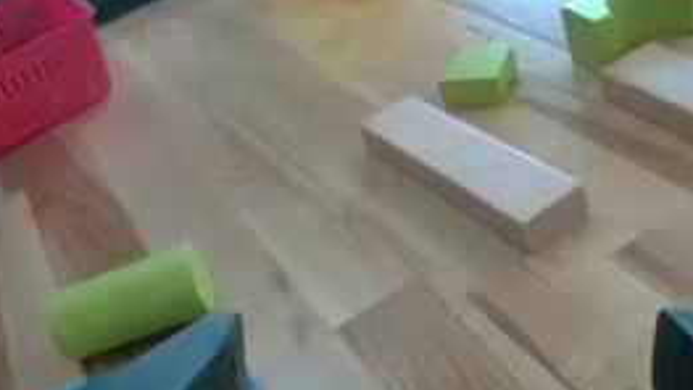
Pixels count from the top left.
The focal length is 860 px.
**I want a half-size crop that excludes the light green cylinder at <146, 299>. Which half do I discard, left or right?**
left

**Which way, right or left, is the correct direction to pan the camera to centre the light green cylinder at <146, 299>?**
left

